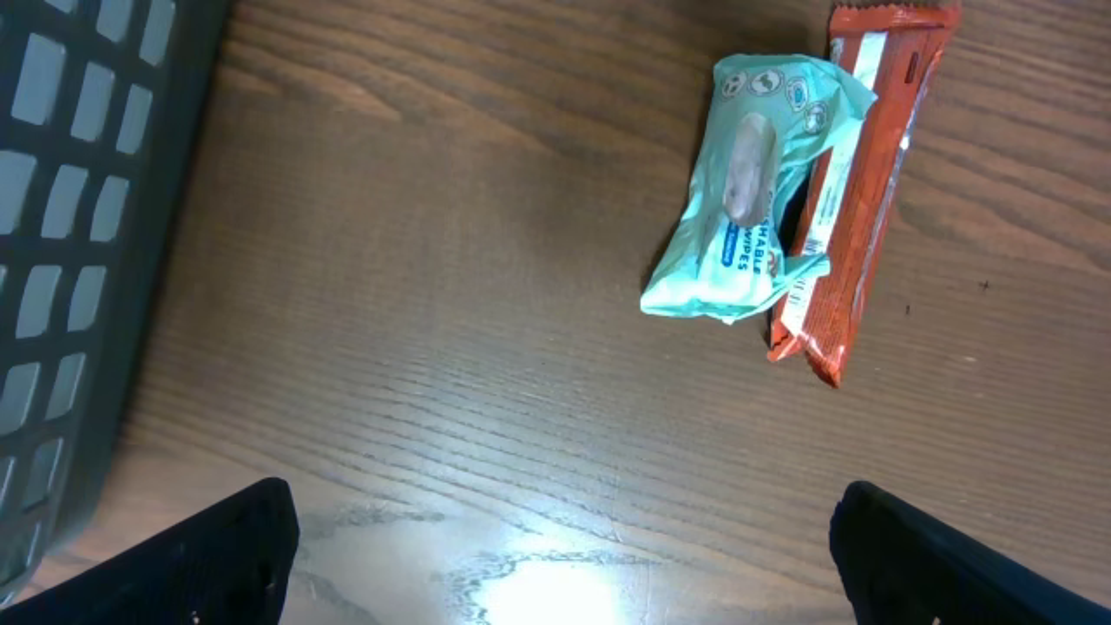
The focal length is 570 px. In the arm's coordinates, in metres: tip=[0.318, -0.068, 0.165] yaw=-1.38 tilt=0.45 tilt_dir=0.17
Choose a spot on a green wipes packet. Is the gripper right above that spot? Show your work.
Green wipes packet: at (788, 105)
Where the gripper would land: (553, 380)
Gap right in the image ≈ 0.093 m
Gap up in the image ≈ 0.117 m
Image right, in the arm's axes = (cos(yaw), sin(yaw)) = (cos(-1.38), sin(-1.38)) = (0.190, -0.982)
Image up, in the arm's axes = (-sin(yaw), cos(yaw)) = (0.982, 0.190)
Move = gap right × image right + gap up × image up = 0.093 × (0.190, -0.982) + 0.117 × (0.982, 0.190) = (0.133, -0.069) m
Target = tip + move = (0.318, -0.068) + (0.133, -0.069) = (0.451, -0.137) m
Distance to move = √(0.133² + (-0.069)²) = 0.150 m
Lined up (within 0.02 m)? 0.150 ≥ 0.02, so no
